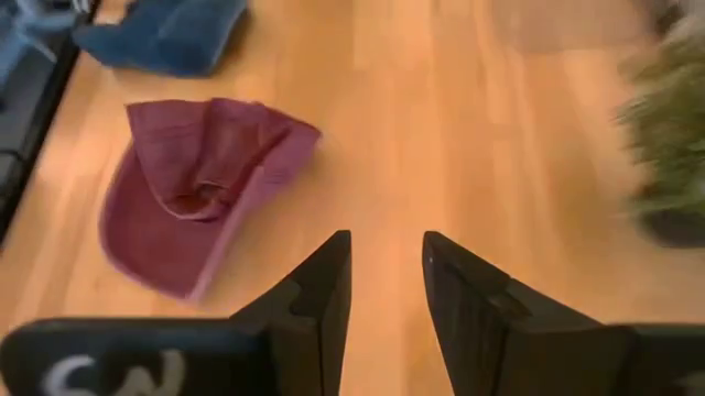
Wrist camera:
The little plant located at (672, 131) sits 8.5 in from the gripper's fingertips.
